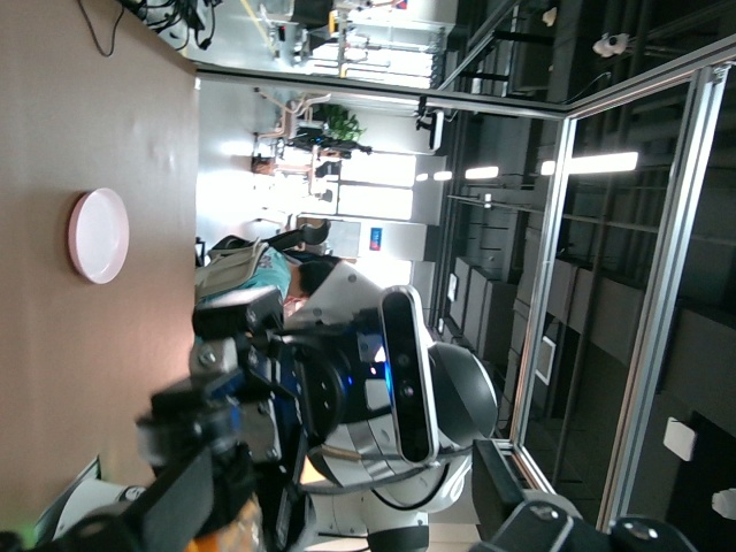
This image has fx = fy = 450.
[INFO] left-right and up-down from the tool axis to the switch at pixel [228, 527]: Left 0.045 m, down 0.034 m.
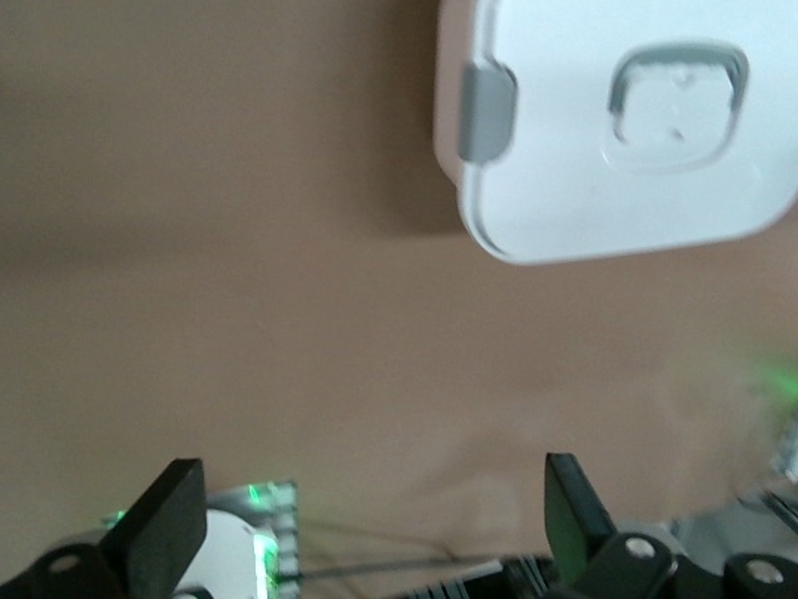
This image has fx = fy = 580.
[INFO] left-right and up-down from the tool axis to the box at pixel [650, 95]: Right 0.180 m, up 0.150 m.
